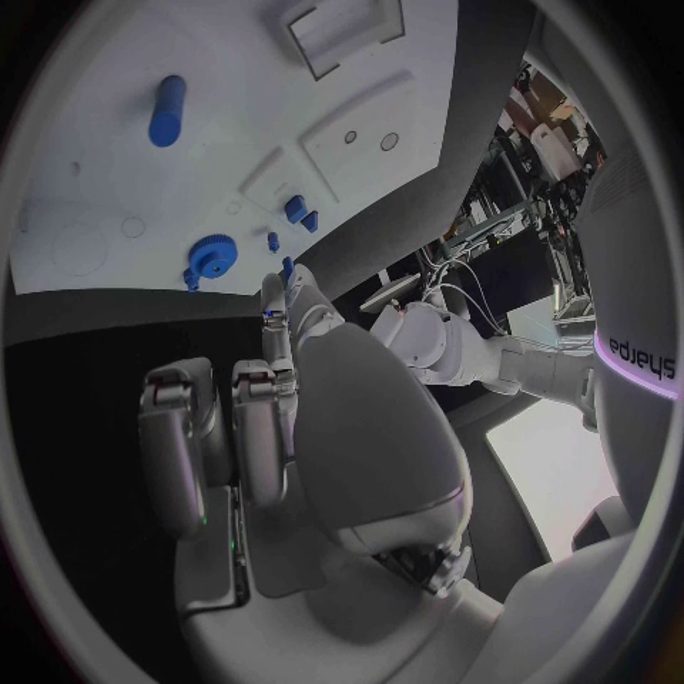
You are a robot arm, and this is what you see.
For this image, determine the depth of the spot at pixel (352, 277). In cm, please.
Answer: ~61.6 centimeters
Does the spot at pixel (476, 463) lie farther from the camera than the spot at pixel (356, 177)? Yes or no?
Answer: yes
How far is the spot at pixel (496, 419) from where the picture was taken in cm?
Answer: ~204.6 centimeters
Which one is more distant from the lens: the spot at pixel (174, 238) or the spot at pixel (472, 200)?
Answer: the spot at pixel (472, 200)
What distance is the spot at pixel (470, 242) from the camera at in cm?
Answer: ~108.9 centimeters
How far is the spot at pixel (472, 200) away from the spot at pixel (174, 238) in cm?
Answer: ~188.2 centimeters
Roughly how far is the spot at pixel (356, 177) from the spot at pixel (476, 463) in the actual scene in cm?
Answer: ~280.8 centimeters
